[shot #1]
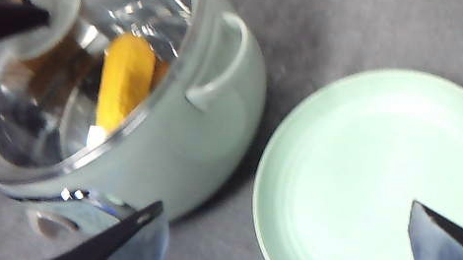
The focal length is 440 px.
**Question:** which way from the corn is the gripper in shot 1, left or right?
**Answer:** right

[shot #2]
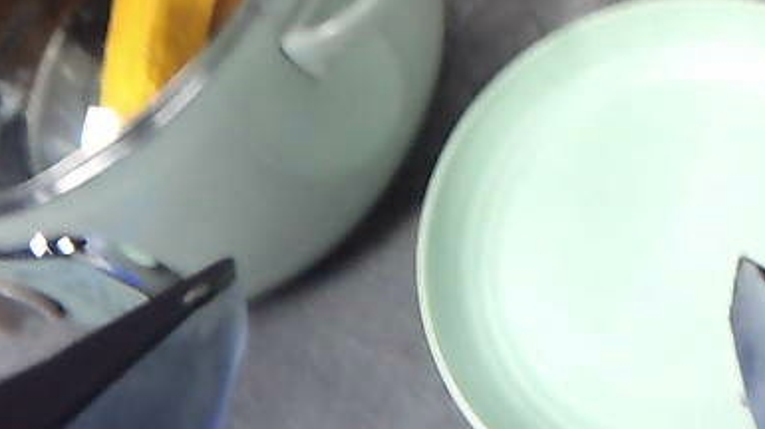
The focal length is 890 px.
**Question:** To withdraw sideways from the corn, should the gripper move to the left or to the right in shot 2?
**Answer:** right

